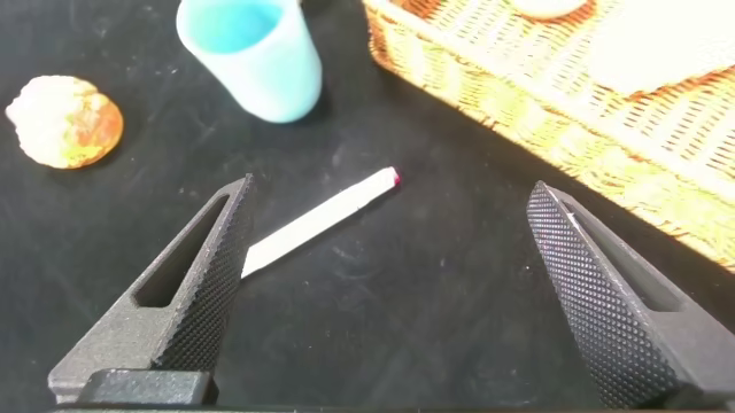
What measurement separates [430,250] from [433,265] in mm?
11

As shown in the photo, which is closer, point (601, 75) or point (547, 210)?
point (547, 210)

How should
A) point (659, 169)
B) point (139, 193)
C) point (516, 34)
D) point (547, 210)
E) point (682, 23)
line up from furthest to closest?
1. point (139, 193)
2. point (516, 34)
3. point (682, 23)
4. point (659, 169)
5. point (547, 210)

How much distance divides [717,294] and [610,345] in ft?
0.734

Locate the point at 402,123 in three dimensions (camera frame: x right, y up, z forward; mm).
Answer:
(30, 70, 302)

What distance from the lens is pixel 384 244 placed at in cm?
27.7

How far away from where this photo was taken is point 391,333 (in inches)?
10.17

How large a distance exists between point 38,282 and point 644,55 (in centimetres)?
49.4

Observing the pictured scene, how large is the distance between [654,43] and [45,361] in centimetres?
50.0

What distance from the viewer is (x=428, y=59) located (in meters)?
0.269

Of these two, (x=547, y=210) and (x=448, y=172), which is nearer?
(x=547, y=210)

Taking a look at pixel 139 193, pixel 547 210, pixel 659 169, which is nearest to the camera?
pixel 547 210

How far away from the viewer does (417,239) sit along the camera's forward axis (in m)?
0.274

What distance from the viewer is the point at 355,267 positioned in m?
0.275

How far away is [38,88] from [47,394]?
244 mm

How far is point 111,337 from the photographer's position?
0.235 ft

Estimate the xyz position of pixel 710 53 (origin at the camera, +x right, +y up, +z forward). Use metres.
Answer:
(0.224, 0.102, 0.240)

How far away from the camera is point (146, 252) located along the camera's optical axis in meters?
0.305

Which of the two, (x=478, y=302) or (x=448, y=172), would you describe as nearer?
(x=478, y=302)

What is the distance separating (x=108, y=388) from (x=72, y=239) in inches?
13.09

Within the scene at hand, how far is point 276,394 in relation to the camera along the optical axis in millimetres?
258

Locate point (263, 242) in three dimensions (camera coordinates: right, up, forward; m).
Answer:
(-0.076, -0.024, 0.280)

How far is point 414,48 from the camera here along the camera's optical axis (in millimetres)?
270
